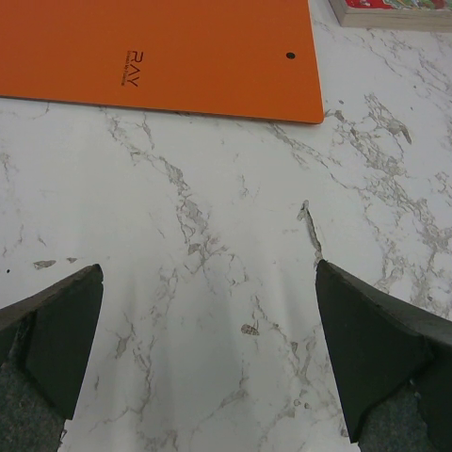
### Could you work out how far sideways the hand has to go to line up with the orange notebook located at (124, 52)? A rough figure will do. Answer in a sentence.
The left/right gap between the gripper fingers and the orange notebook located at (124, 52) measures 3 in to the left.

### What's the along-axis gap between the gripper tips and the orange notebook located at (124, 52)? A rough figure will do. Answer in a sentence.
The forward offset of the orange notebook located at (124, 52) from the gripper's fingertips along the tool axis is 9 in.

